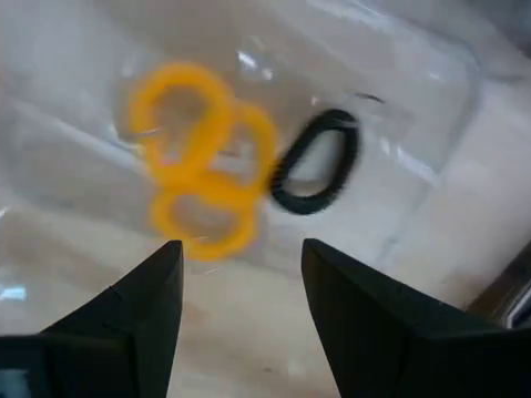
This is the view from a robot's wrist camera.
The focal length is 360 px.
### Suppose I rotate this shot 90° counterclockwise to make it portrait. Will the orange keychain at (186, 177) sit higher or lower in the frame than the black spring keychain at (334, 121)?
Lower.

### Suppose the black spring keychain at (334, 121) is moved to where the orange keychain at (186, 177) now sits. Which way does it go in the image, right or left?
Left.

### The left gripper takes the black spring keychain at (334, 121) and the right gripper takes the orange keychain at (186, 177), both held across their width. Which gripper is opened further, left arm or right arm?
Right arm.

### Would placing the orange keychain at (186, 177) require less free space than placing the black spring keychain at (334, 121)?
No.

